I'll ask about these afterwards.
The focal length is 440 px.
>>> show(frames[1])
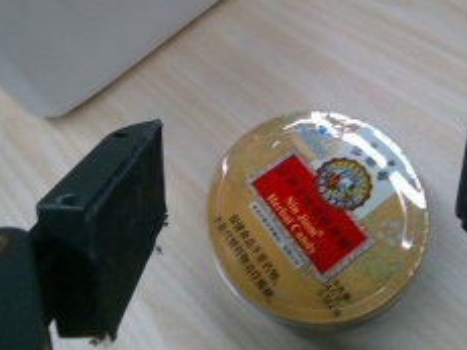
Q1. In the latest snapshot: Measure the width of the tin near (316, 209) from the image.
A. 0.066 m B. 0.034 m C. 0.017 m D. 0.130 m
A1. A.

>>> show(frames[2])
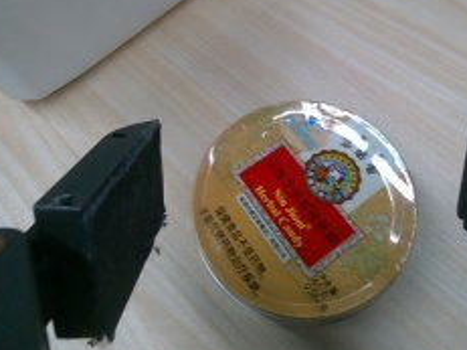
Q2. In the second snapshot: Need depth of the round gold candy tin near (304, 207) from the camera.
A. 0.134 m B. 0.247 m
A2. A.

